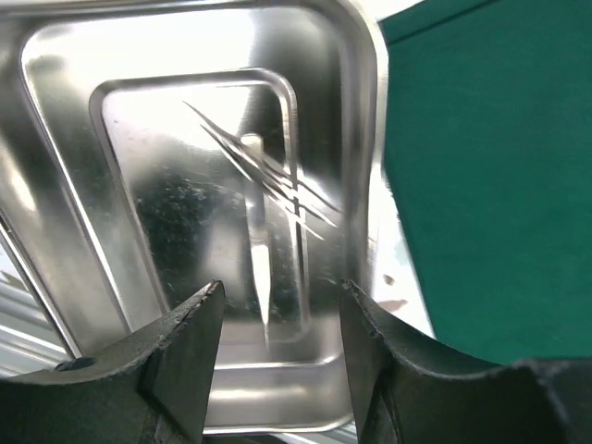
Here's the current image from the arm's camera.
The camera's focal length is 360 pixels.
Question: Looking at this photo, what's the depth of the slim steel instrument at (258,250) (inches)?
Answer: Approximately 8.1 in.

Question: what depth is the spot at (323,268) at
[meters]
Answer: The spot at (323,268) sits about 0.213 m away.

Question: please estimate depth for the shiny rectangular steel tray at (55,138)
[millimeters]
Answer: About 171 mm.

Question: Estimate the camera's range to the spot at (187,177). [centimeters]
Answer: I'd estimate 18.3 cm.

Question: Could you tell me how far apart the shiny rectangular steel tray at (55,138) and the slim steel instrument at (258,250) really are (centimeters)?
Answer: About 11.4 cm.

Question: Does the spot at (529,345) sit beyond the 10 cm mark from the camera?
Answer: Yep.

